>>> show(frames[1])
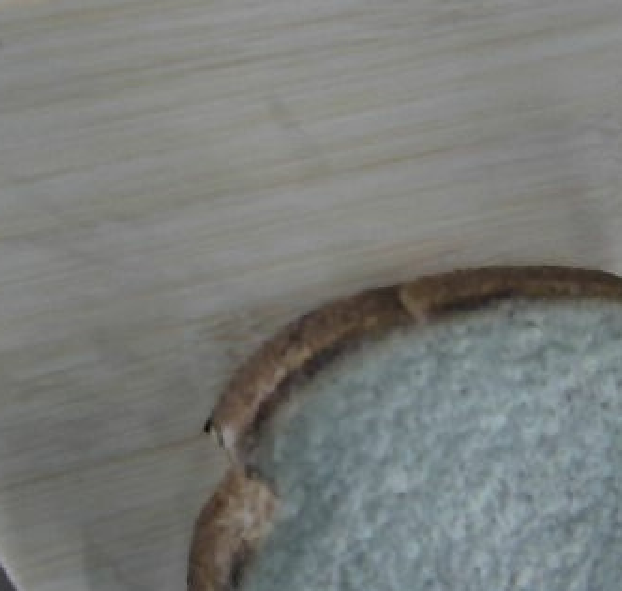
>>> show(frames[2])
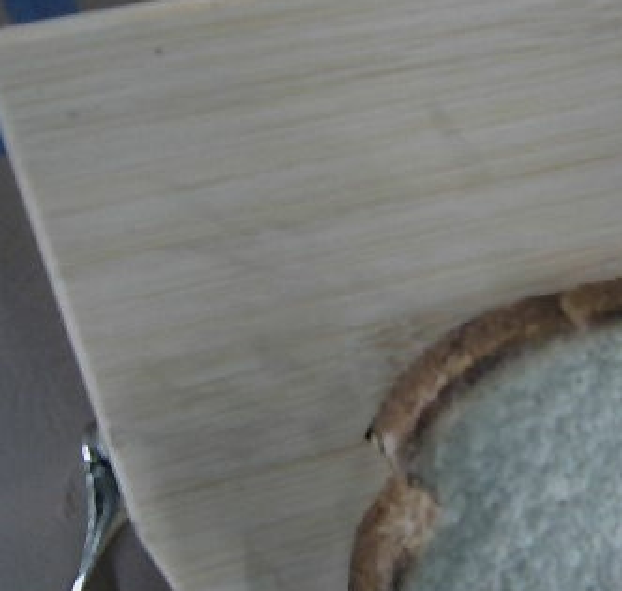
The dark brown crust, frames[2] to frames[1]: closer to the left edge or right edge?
left edge

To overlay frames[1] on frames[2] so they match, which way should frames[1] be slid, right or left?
right

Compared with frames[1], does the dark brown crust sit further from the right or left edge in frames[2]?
left

